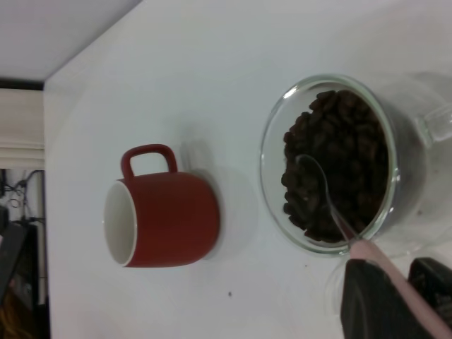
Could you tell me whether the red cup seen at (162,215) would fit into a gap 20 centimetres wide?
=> Yes.
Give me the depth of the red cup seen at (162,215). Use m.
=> 0.374
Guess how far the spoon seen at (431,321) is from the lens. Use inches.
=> 4.4
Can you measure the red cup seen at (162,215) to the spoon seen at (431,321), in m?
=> 0.284
